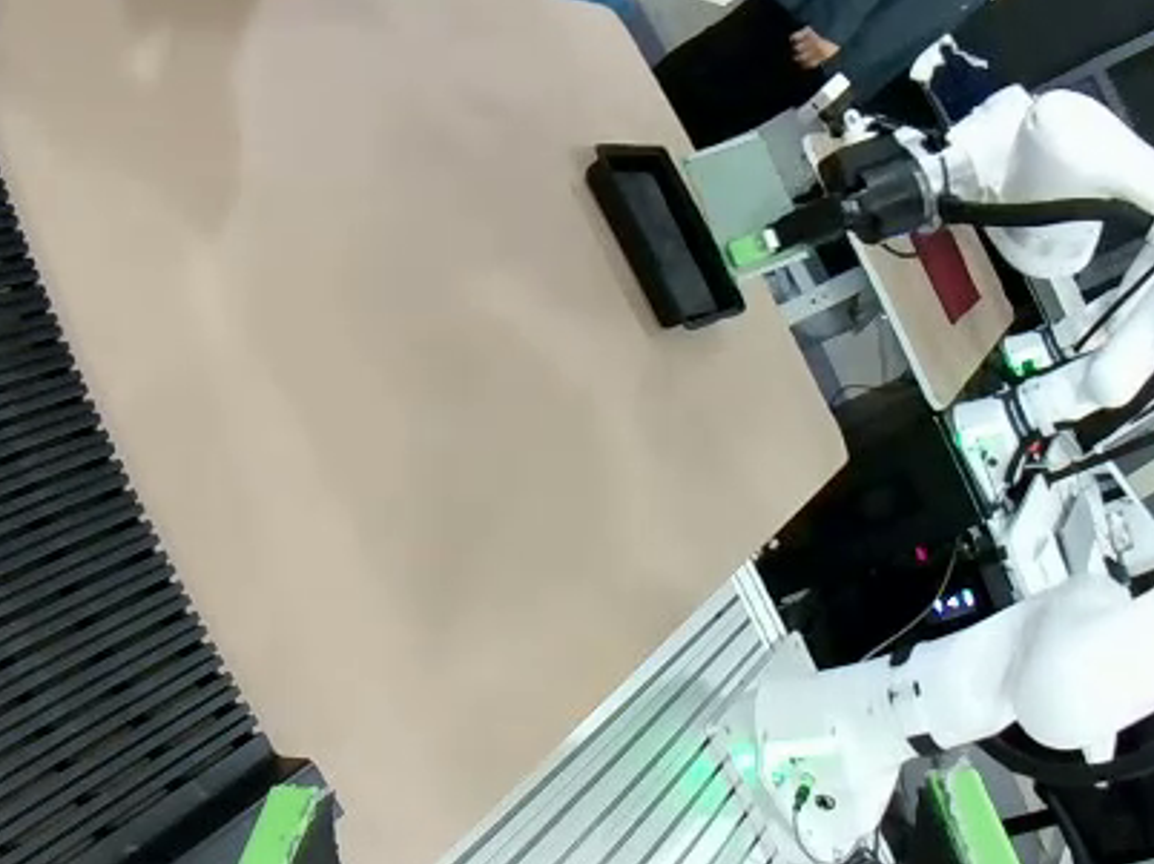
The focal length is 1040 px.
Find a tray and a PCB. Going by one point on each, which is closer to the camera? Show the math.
Tray: at (658, 236), depth ~ 96.7 cm
PCB: at (747, 193), depth ~ 108.4 cm
Comparison: 96.7 < 108.4
Closer: tray
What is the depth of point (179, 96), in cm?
56.2
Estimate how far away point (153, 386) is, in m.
0.492
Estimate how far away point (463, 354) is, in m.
0.698
